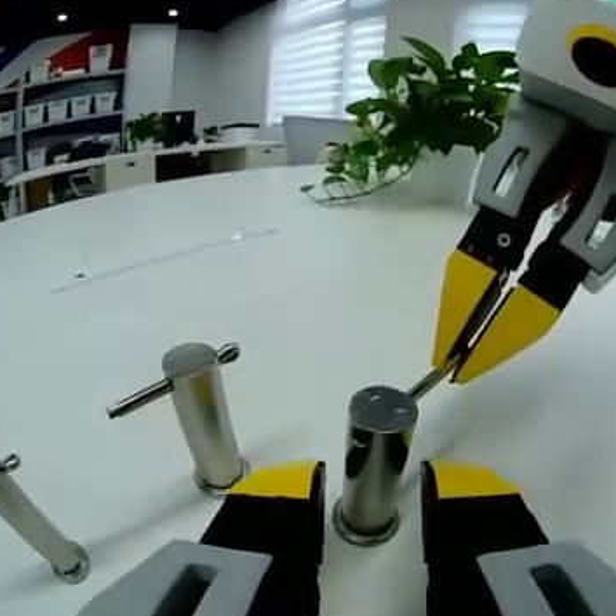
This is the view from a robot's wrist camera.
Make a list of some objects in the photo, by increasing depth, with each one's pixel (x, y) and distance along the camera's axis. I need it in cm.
- metal cylinder: [381, 421]; 9.4 cm
- metal cylinder: [194, 374]; 10.4 cm
- green potted plant: [427, 107]; 62.7 cm
- gray office chair: [307, 138]; 154.8 cm
- black computer monitor: [178, 127]; 300.1 cm
- white storage box: [100, 56]; 311.4 cm
- white storage box: [103, 103]; 344.5 cm

